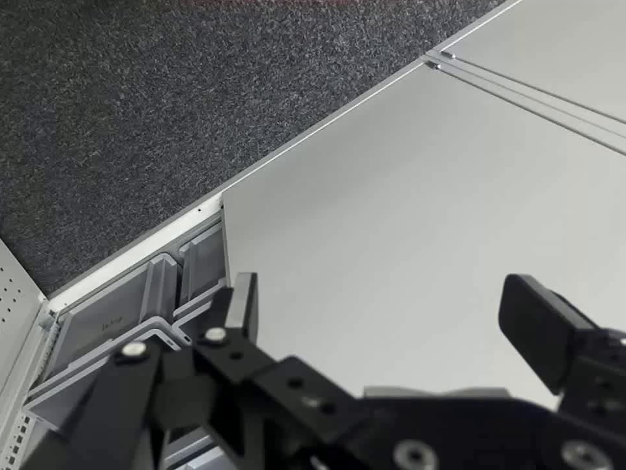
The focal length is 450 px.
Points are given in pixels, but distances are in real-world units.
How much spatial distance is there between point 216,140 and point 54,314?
71.6cm

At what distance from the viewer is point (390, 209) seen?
775mm

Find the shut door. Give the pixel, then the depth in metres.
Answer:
(400,229), 0.724 metres

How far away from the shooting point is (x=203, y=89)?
1126mm

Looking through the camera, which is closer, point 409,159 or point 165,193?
point 409,159

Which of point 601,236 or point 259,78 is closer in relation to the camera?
point 601,236

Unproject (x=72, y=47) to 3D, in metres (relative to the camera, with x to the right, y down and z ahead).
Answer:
(-0.561, -0.438, 1.015)

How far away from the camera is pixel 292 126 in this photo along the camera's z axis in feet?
4.023

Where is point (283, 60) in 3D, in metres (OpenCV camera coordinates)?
(-0.074, -0.443, 1.129)

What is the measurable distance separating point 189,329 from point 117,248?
1.516 ft

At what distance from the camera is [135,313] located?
1.094 meters

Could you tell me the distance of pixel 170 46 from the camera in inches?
41.64

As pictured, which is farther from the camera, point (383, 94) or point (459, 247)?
point (383, 94)

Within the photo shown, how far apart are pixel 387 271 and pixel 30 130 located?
971mm

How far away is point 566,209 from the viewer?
1.962 feet

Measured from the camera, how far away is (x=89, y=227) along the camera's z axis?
1.250 m

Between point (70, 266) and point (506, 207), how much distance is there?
1198 millimetres

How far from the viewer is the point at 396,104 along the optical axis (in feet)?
3.522
